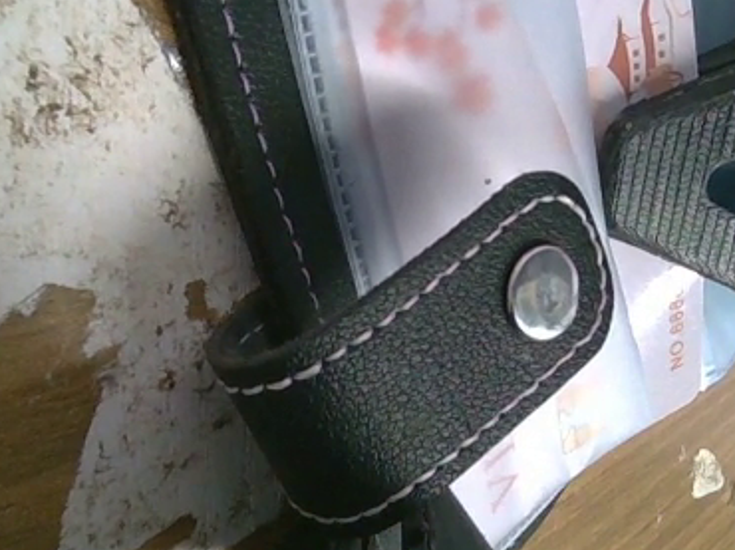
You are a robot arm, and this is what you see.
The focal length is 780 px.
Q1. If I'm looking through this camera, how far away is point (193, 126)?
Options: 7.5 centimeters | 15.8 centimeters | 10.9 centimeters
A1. 7.5 centimeters

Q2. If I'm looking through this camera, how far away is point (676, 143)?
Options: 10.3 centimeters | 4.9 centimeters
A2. 10.3 centimeters

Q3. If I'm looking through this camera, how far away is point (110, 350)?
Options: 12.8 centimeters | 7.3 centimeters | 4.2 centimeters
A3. 7.3 centimeters

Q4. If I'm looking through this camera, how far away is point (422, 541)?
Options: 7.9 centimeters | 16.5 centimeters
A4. 7.9 centimeters

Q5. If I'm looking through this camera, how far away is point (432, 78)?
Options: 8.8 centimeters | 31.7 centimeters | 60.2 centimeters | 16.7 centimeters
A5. 8.8 centimeters

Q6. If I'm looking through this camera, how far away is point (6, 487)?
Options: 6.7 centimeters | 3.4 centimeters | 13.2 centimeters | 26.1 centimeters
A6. 6.7 centimeters

